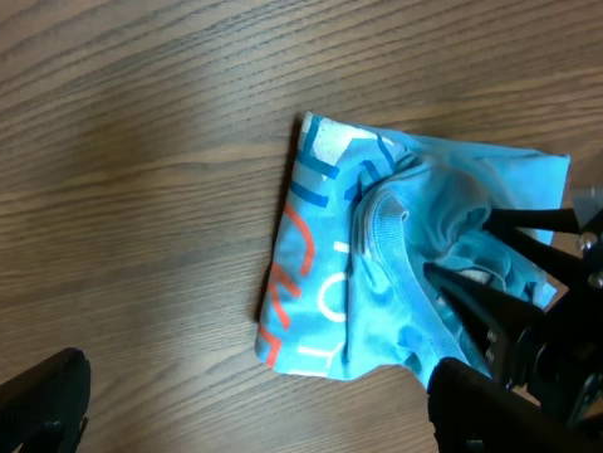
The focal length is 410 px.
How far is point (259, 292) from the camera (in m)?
0.330
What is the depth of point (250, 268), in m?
0.322
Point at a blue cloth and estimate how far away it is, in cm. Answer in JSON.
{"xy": [393, 195], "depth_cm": 28.5}
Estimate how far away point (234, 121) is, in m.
0.286
